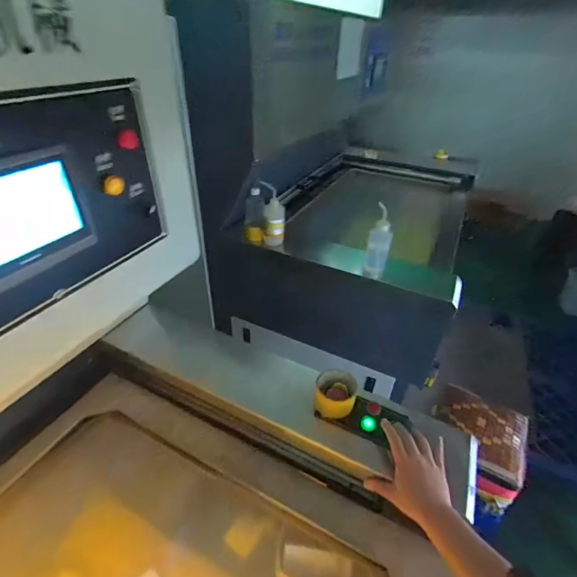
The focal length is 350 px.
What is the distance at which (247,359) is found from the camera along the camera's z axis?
1.545 meters

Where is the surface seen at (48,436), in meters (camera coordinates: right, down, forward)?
(-0.549, 0.338, 0.789)

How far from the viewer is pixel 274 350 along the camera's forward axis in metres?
1.493

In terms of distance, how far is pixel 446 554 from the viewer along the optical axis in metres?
0.477

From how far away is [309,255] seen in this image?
2.491m

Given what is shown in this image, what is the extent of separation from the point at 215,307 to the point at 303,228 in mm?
1034

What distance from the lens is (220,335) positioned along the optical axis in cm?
156.8

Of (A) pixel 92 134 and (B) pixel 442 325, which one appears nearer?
(A) pixel 92 134

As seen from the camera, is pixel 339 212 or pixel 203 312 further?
pixel 339 212

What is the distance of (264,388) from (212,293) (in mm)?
477

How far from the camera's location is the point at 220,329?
5.122 ft

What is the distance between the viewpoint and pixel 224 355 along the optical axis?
5.157 feet

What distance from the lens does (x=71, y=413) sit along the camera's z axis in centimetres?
83.7

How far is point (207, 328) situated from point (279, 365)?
36.7 cm

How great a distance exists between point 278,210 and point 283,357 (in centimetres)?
63.2

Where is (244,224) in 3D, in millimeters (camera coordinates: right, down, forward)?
(-161, -235, 1273)

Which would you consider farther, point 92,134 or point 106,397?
point 106,397

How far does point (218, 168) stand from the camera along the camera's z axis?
1.166 meters

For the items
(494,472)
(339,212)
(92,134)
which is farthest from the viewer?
(339,212)

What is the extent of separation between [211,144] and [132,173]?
25.46 inches

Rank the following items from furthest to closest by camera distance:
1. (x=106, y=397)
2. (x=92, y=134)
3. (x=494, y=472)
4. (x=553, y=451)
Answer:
(x=553, y=451)
(x=494, y=472)
(x=106, y=397)
(x=92, y=134)

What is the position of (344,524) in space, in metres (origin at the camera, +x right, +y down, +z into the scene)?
(0.108, 0.455, 0.665)

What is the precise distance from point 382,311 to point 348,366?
0.848 ft
